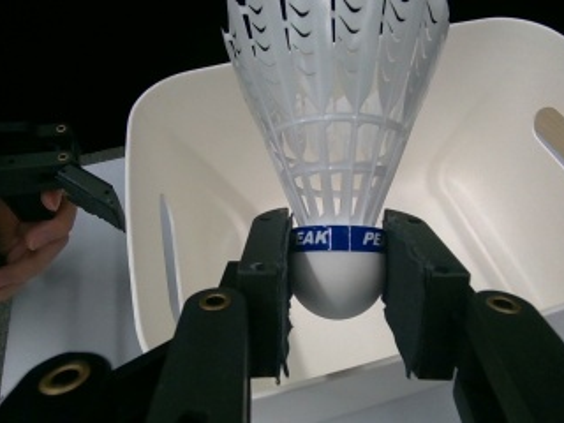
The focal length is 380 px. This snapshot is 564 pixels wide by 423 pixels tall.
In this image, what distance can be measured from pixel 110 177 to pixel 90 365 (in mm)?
349

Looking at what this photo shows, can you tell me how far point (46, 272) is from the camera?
0.318m

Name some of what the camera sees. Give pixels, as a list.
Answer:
- shuttlecock (335,150)

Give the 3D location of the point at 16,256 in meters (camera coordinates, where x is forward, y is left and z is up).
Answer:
(0.248, 0.169, -0.029)

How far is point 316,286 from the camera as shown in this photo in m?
0.091

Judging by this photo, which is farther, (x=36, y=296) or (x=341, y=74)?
(x=36, y=296)

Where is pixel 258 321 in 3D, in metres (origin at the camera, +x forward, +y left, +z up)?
(0.073, 0.004, -0.021)

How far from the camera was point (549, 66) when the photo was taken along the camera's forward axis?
23.9 cm

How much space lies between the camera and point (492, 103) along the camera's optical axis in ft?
0.929

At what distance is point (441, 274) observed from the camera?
70mm

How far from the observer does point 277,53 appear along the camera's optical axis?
0.084 metres

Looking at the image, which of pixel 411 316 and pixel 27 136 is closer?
pixel 411 316

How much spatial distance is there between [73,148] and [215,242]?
0.392ft

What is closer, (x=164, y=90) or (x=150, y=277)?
(x=150, y=277)

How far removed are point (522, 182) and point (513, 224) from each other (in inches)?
1.34

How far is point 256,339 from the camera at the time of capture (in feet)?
0.243

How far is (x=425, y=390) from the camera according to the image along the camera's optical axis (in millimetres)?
244

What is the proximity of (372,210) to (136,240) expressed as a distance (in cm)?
10.1
